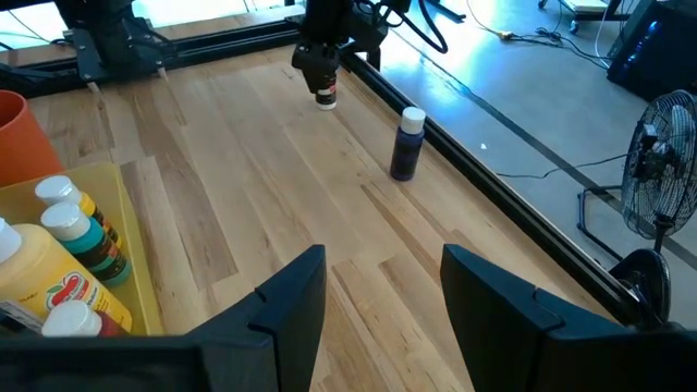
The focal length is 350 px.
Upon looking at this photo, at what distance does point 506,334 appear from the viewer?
6.8 centimetres

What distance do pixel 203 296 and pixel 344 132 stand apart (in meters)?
0.31

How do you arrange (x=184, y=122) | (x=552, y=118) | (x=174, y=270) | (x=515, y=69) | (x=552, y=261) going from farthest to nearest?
1. (x=515, y=69)
2. (x=552, y=118)
3. (x=184, y=122)
4. (x=552, y=261)
5. (x=174, y=270)

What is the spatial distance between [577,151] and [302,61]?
76.47 inches

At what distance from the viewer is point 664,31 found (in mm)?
2108

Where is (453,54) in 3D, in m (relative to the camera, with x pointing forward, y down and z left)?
(2.552, -1.024, -0.710)

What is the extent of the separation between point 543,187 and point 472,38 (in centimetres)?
160.0

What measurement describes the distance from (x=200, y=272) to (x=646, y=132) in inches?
61.97

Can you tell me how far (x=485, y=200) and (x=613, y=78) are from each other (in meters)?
2.69

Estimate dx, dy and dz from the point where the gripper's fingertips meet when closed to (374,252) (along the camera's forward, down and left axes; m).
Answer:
(0.292, 0.046, -0.010)

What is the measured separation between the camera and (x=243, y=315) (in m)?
0.06

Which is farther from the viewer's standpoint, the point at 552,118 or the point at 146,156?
the point at 552,118

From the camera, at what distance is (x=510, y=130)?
1991 mm

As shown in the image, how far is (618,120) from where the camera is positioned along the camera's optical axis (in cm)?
211.7

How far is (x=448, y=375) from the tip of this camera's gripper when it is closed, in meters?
0.26

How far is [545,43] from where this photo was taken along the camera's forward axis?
2.77 metres

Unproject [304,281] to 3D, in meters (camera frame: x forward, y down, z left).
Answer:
(0.077, 0.019, 0.011)

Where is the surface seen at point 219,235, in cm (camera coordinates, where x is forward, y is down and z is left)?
(40.2, 4.6, 15.6)

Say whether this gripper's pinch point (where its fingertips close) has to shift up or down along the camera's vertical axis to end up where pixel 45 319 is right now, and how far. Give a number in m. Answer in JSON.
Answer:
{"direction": "down", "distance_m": 0.066}

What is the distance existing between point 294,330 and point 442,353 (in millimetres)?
304

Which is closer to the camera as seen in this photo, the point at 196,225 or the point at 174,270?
the point at 174,270

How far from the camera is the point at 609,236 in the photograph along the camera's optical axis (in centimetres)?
151.4

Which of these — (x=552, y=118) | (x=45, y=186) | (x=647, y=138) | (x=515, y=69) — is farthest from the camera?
(x=515, y=69)

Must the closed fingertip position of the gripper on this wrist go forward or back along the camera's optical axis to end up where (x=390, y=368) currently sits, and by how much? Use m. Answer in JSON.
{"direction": "forward", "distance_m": 0.209}

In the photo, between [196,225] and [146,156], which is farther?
[146,156]

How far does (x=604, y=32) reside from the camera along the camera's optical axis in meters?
2.85

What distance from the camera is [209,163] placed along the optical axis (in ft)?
1.57
